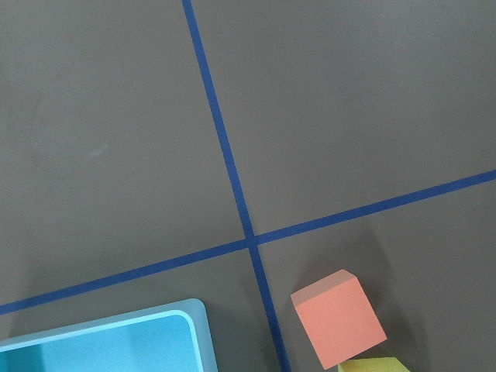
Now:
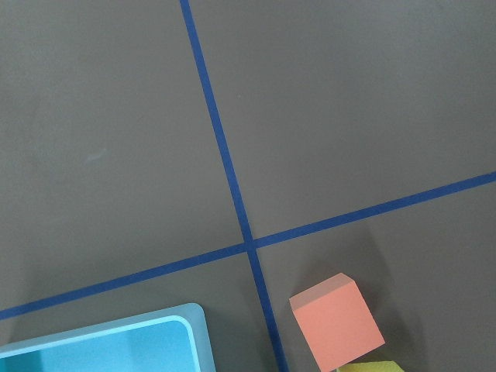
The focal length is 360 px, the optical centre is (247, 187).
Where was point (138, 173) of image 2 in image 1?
[139, 168]
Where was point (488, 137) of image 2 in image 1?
[490, 134]
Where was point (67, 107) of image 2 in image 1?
[68, 102]
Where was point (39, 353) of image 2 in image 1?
[39, 346]
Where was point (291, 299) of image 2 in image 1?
[292, 295]
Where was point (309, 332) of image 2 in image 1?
[311, 327]
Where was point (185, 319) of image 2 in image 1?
[187, 314]
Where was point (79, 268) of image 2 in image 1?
[80, 264]
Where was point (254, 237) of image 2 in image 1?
[255, 233]
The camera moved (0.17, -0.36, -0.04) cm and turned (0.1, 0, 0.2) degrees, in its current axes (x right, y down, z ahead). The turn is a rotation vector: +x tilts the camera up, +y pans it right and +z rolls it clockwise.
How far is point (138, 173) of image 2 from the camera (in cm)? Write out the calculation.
Match in image 1: (139, 168)
Lens distortion: small
Corrected for the turn = (139, 168) rotated by (-0.1, 0, -0.2) degrees = (139, 169)
Parallax in y = 169 − 173 = -4 px, too small to triangulate
Depth ≈ 40.8 cm
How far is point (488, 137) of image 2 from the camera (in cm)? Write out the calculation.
Match in image 1: (490, 134)
Lens distortion: small
Corrected for the turn = (490, 134) rotated by (-0.1, 0, -0.2) degrees = (490, 134)
Parallax in y = 134 − 137 = -3 px, too small to triangulate
Depth ≈ 39.5 cm
